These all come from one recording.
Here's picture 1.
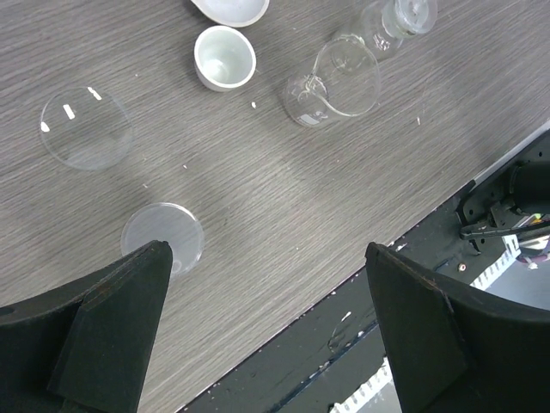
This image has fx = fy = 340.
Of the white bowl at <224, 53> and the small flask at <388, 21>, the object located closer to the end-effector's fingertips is the white bowl.
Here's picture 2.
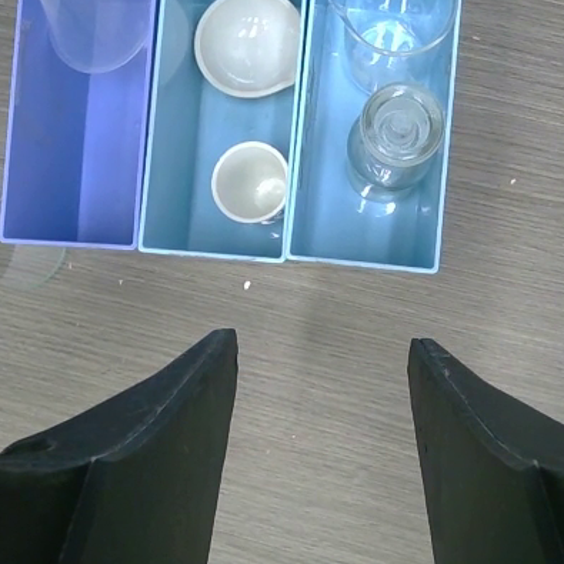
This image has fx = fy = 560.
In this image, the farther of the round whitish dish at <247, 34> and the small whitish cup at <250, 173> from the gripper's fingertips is the round whitish dish.
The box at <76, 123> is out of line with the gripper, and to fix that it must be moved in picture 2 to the right.
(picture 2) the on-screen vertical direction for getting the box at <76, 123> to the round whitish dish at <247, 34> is up
